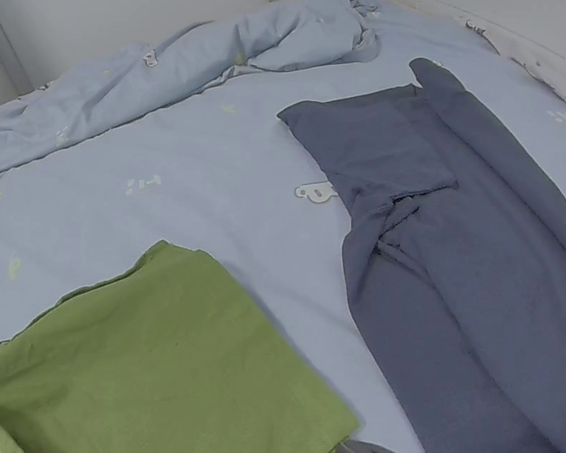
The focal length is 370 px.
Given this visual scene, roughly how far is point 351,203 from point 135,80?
19.93 inches

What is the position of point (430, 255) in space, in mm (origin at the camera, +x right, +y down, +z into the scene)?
(124, 22, 315)

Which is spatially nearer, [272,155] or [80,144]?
[272,155]

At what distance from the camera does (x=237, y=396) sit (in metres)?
0.235

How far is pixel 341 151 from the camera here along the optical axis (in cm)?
42.8

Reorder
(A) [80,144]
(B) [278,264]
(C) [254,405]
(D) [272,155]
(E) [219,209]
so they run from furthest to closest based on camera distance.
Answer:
(A) [80,144]
(D) [272,155]
(E) [219,209]
(B) [278,264]
(C) [254,405]

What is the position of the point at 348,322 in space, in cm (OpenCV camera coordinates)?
(5.2, 7.1, 28.4)

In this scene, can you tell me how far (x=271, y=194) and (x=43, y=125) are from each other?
0.520 m

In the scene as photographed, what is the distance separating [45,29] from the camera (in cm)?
126.4

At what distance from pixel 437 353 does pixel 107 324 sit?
246 mm

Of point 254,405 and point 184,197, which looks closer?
point 254,405

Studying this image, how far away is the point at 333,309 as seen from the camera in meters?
0.294

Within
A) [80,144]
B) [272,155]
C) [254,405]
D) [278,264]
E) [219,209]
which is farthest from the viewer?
[80,144]

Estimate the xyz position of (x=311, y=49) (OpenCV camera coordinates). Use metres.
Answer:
(0.065, -0.325, 0.678)

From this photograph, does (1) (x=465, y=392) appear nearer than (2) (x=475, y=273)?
Yes

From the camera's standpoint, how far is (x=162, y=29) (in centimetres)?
140.1

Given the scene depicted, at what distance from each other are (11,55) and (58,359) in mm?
1686

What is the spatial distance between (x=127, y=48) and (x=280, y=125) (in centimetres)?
54.8

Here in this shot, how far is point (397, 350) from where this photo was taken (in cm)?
25.9

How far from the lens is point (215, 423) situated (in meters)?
0.219

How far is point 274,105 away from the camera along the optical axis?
58.6cm

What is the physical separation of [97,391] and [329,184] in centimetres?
31.1

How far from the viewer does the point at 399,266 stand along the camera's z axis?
31.4 cm
